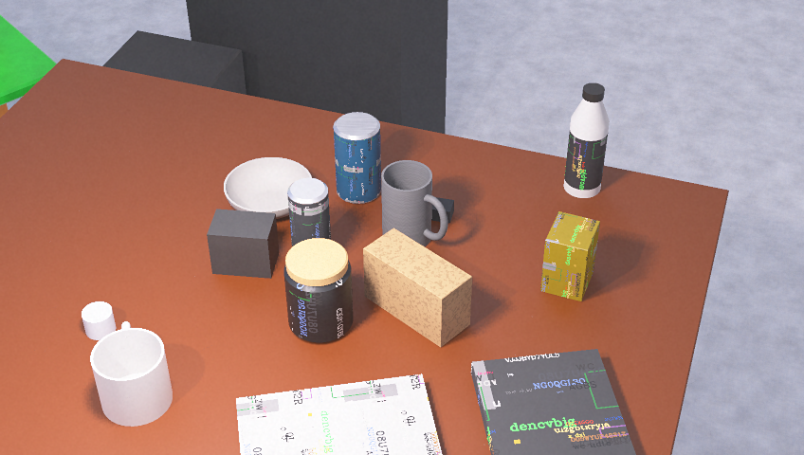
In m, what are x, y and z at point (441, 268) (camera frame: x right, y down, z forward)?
(0.049, 0.052, 1.496)

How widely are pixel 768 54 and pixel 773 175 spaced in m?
0.599

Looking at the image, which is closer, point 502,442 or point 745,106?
point 502,442

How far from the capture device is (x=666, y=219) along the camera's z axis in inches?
67.01

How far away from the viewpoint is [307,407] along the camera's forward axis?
4.631 feet

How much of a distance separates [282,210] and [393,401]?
37.2 cm

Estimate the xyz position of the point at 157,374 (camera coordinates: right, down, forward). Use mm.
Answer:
(-285, 172, 1387)

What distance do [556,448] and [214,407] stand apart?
0.411 meters

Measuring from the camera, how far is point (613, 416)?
1.397 m

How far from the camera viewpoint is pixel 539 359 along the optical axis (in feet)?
4.812

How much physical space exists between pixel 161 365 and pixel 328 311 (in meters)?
0.216

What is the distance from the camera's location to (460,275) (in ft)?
4.876

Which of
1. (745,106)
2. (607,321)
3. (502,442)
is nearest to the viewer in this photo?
(502,442)

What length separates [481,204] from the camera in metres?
1.730

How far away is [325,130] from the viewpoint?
1871 millimetres

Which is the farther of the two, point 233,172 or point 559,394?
point 233,172

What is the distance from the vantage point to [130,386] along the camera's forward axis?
1.369 meters
